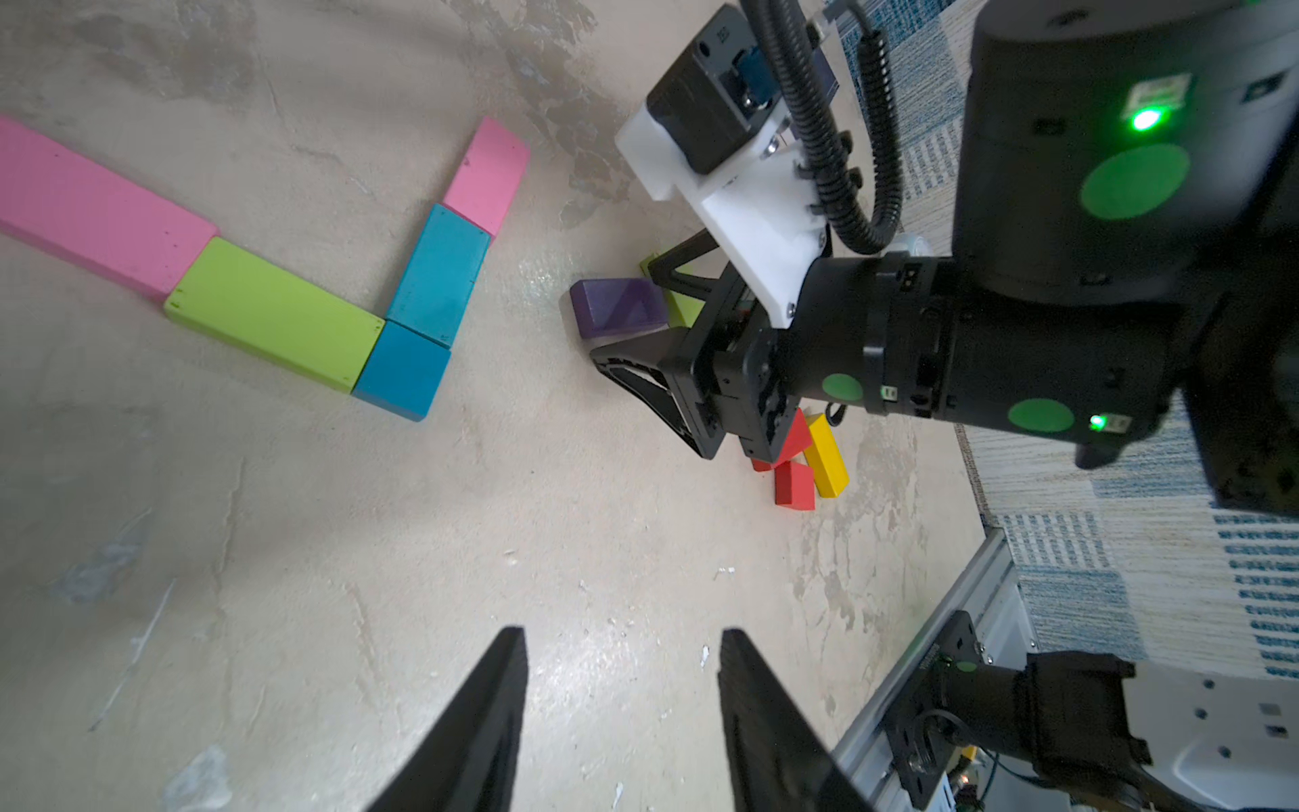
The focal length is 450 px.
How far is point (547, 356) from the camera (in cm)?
24.2
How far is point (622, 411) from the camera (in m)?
0.27
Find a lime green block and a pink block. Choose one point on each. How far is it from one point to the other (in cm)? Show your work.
Lime green block: at (241, 300), depth ≈ 16.0 cm
Pink block: at (480, 195), depth ≈ 22.7 cm
Offset in the image plane ≈ 8.8 cm
Depth offset = 22.7 - 16.0 = 6.7 cm
Total distance = √(offset in the image plane² + depth offset²) = √(8.8² + 6.7²) = 11.1 cm
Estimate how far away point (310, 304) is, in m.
0.17
